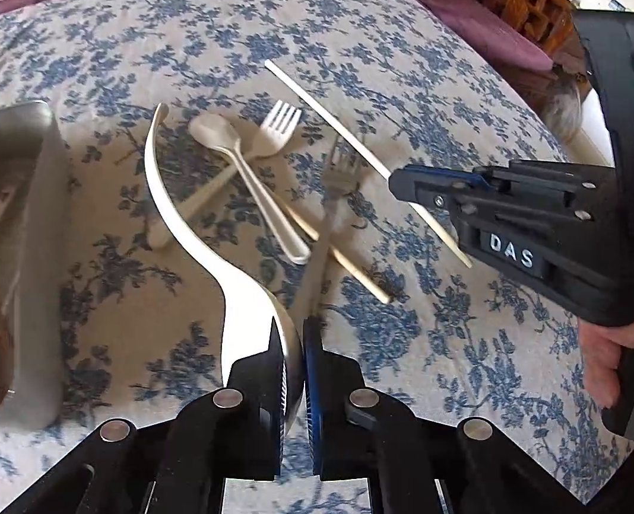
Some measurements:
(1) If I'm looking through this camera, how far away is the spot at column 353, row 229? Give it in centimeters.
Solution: 24.7 centimeters
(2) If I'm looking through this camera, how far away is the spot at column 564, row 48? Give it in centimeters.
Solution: 92.9 centimeters
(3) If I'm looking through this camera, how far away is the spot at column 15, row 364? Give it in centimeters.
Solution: 10.8 centimeters
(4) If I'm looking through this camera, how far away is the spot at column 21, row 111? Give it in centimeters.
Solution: 17.9 centimeters
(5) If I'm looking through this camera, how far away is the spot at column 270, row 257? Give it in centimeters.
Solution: 22.3 centimeters
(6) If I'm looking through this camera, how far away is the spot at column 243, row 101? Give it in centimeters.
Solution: 29.3 centimeters
